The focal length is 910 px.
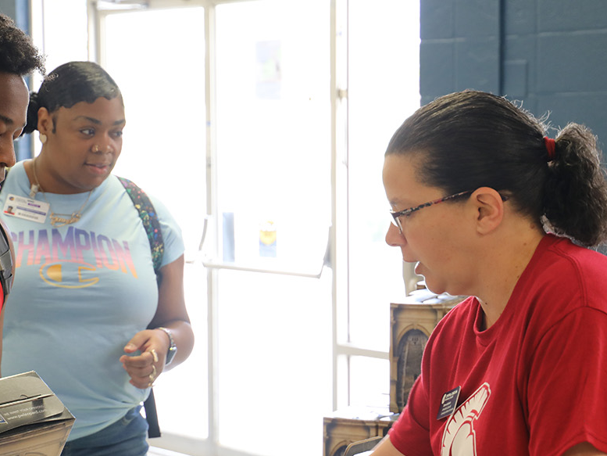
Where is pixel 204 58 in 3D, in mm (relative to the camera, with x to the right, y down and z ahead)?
(-528, -900, 4848)

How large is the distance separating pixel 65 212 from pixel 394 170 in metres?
1.13

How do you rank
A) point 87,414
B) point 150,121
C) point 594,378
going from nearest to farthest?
point 594,378, point 87,414, point 150,121

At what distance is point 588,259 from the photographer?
1.17 meters

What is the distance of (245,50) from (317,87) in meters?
0.50

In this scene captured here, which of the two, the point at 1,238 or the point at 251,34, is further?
the point at 251,34

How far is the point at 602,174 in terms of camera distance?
1308 mm

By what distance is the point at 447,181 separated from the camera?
1224mm

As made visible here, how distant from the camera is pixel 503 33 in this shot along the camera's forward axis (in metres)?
3.43

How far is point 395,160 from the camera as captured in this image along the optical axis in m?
1.28

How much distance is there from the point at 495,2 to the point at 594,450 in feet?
8.55

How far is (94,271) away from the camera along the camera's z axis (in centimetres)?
209

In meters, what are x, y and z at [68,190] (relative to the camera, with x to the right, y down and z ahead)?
(-0.57, -0.09, 2.19)

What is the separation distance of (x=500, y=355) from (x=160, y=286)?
1.27 meters

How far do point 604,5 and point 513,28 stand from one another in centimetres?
33

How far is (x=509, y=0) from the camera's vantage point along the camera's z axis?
11.2ft

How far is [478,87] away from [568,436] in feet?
8.33

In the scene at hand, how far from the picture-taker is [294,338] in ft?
15.3

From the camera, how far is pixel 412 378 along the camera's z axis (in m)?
2.14

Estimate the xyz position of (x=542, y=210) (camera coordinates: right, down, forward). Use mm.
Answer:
(322, -24, 1269)

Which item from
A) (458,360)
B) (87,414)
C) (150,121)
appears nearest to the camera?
(458,360)

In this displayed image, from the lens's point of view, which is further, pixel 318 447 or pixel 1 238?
pixel 318 447

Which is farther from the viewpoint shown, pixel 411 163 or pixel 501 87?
pixel 501 87
